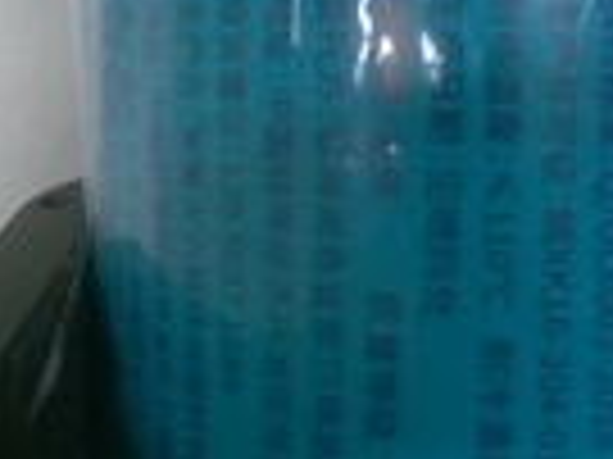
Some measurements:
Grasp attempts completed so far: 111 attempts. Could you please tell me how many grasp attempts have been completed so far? So far, 111 grasp attempts have been completed.
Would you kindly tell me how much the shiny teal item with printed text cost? Sorry, I can't tell its price.
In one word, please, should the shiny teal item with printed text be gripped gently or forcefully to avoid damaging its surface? Gently
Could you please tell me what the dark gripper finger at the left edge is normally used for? It is normally used for grasping and holding objects.
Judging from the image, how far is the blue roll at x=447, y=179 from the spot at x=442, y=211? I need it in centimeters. About 0.2 centimeters.
